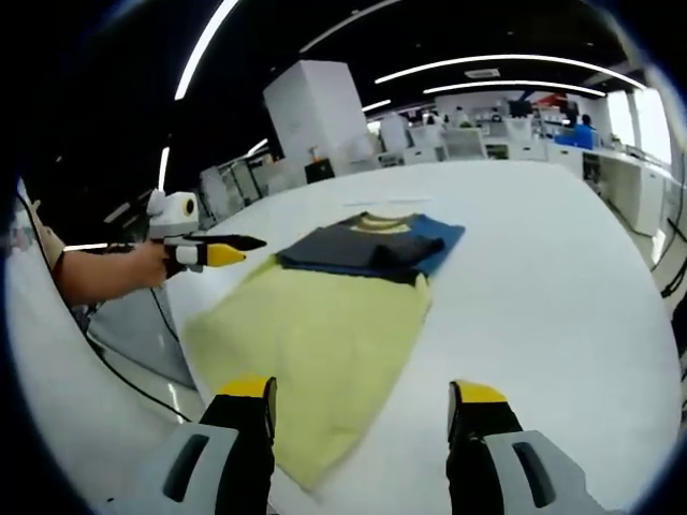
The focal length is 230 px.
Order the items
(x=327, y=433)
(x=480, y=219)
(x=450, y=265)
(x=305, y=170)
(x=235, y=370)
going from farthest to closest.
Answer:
(x=305, y=170) > (x=480, y=219) > (x=450, y=265) > (x=235, y=370) > (x=327, y=433)

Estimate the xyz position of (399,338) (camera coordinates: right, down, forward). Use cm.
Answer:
(4.0, 5.6, 19.4)

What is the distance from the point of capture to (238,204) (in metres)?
4.78

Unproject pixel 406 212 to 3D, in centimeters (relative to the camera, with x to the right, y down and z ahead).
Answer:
(10.7, -13.0, 45.5)

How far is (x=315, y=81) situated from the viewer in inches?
86.78

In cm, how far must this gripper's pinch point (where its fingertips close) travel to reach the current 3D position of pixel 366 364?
5.6

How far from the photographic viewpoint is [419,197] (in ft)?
1.72

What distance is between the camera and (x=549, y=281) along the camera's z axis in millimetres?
178

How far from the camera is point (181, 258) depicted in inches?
9.03

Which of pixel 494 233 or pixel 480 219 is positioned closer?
pixel 494 233

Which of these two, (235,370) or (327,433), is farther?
(235,370)

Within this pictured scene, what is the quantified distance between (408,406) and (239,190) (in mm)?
5795

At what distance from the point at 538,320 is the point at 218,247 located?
13.73 inches

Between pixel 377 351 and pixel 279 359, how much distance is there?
10.1cm

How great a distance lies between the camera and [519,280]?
199 mm

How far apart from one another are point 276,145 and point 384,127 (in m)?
1.98

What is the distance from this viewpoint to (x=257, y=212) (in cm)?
120.4

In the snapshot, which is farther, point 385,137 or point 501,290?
point 385,137

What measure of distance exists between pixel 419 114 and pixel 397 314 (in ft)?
17.74

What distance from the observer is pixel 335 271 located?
0.33 metres

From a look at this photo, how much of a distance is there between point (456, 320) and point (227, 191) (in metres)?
5.74

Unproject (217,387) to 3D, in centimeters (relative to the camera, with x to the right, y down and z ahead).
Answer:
(-15.2, 12.5, 19.6)

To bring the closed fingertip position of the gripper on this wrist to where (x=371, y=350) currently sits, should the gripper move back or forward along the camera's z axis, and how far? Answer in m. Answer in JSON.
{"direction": "forward", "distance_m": 0.064}

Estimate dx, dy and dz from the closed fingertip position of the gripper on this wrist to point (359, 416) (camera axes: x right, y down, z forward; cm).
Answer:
(-0.9, 4.6, 1.2)

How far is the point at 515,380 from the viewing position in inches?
4.72

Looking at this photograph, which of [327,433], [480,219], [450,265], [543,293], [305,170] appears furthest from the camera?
[305,170]

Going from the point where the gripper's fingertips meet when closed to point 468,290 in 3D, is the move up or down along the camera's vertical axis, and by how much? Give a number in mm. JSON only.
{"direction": "up", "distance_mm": 40}
